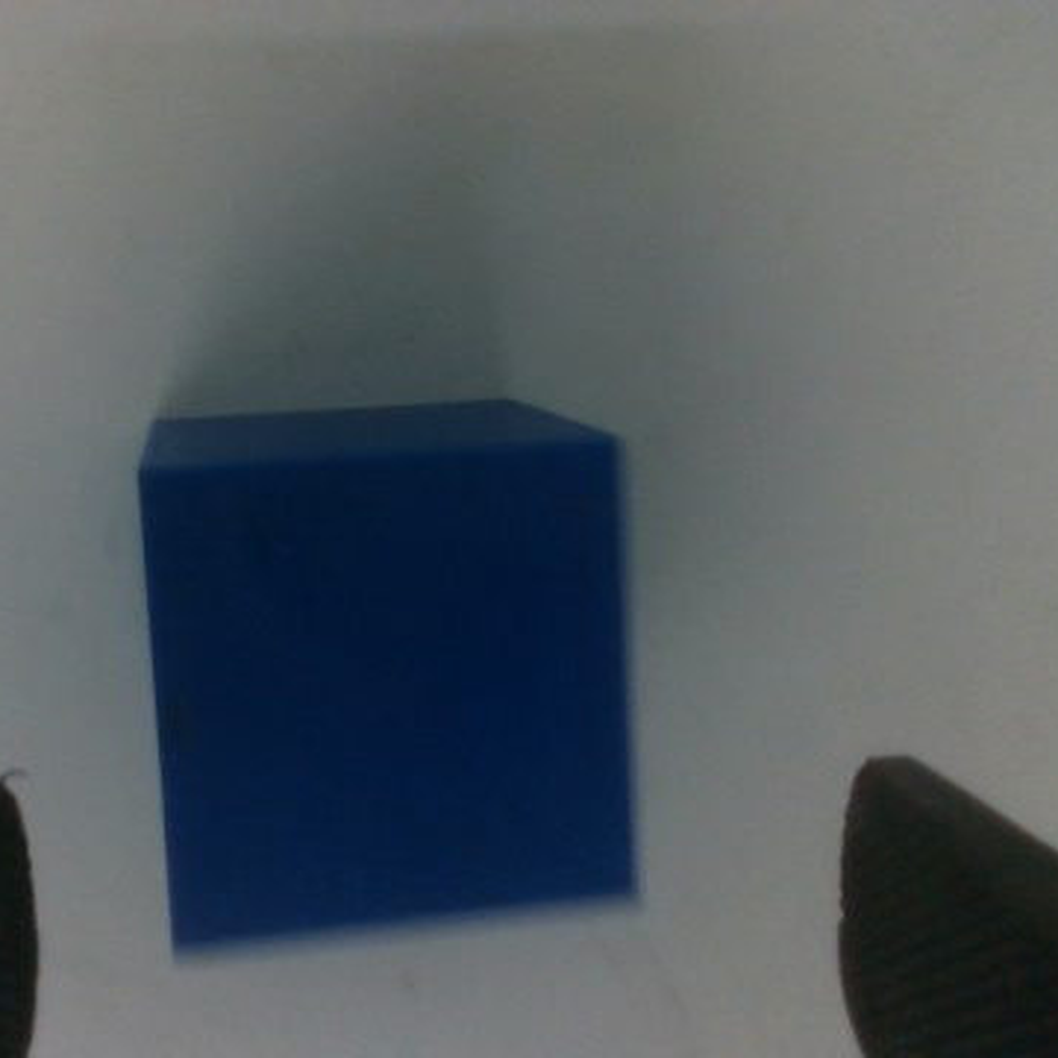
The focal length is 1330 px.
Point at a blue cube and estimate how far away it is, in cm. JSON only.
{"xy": [392, 677], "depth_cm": 13.7}
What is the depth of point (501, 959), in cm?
20.2
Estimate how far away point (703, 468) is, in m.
0.192
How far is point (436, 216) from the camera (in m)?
0.180
